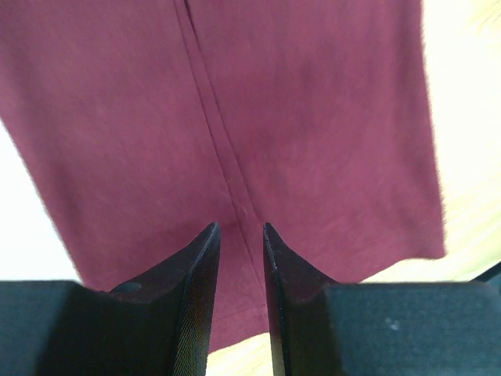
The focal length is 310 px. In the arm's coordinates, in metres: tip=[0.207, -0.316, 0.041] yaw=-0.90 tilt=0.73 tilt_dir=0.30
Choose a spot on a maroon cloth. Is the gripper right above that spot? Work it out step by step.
Maroon cloth: pixel (164, 117)
Where the gripper would land: (226, 215)
Gap right in the picture ≈ -0.031 m
Gap up in the picture ≈ 0.054 m
Picture right, in the arm's axes = (cos(yaw), sin(yaw)) = (cos(-0.90), sin(-0.90)) = (0.622, -0.783)
Picture up, in the arm's axes = (-sin(yaw), cos(yaw)) = (0.783, 0.622)
Move = gap right × picture right + gap up × picture up = -0.031 × (0.622, -0.783) + 0.054 × (0.783, 0.622) = (0.023, 0.058) m
New position = tip + move = (0.207, -0.316) + (0.023, 0.058) = (0.230, -0.258) m
Length of the move = √(0.023² + 0.058²) = 0.062 m
Lined up (within 0.02 m)? 0.062 ≥ 0.02, so no
